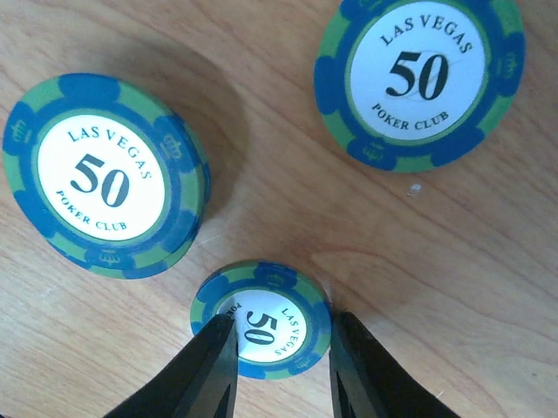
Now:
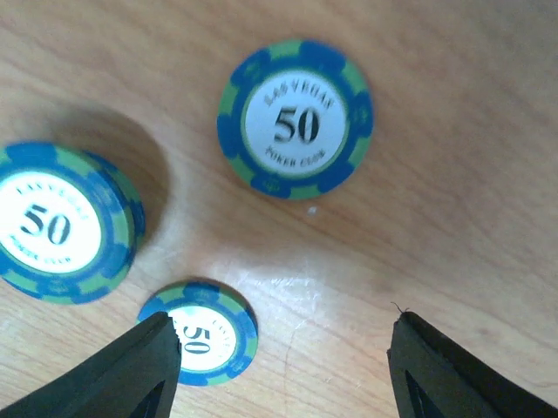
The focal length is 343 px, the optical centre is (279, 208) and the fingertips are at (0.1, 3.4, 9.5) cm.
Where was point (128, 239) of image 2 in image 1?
[197, 206]
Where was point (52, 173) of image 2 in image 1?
[112, 117]
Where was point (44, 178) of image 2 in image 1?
[102, 123]
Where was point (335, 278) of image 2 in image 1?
[430, 273]
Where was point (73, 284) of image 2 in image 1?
[127, 255]
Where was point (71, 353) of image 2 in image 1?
[115, 329]
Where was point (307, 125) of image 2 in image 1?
[432, 76]
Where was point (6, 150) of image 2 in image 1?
[59, 83]
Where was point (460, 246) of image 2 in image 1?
out of view
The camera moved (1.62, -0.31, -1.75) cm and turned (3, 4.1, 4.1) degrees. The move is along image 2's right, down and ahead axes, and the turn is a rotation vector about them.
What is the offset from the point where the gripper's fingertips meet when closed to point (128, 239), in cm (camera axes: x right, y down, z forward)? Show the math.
Match in image 1: (197, 206)
Lens distortion: small
Without the rotation = (197, 206) rotated by (-3, -4.1, -4.1) degrees = (171, 231)
Shift in x = 171 - 128 = 43 px
Pixels from centre = 171 - 279 = -108 px
Depth = (focal length * move right - pixels from centre * move ahead) / shift = (343 * 1.62 - (-108) * (-1.75)) / 43 = (555.66 - 189) / 43 = 366.66 / 43 = 8.5 cm
Right of the camera = (x - centre x) * depth / focal length = (128 - 279) * 8.5 / 343 = -3.7 cm
Down from the camera = (y - centre y) * depth / focal length = (239 - 208) * 8.5 / 343 = 0.8 cm
Offset = (right, down, depth) - fingertips = (-3.7, 0.8, 8.5) - (0.1, 3.4, 9.5) = (-3.8, -2.6, -1.0) cm
If I closed now, would that point be between the fingertips? no
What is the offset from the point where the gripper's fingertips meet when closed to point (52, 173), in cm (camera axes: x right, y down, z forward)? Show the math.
Match in image 1: (112, 117)
Lens distortion: small
Without the rotation = (112, 117) rotated by (-3, -4.1, -4.1) degrees = (77, 146)
Shift in y = 146 - 173 = -27 px
Pixels from centre = 146 - 208 = -62 px
Depth = (focal length * move down - pixels from centre * move ahead) / shift = (343 * (-0.31) - (-62) * (-1.75)) / (-27) = (-106.33 - 108.5) / (-27) = -214.83 / (-27) = 8.0 cm
Right of the camera = (x - centre x) * depth / focal length = (52 - 279) * 8.0 / 343 = -5.3 cm
Down from the camera = (y - centre y) * depth / focal length = (173 - 208) * 8.0 / 343 = -0.8 cm
Offset = (right, down, depth) - fingertips = (-5.3, -0.8, 8.0) - (0.1, 3.4, 9.5) = (-5.4, -4.2, -1.5) cm
If I closed now, would that point be between the fingertips? no
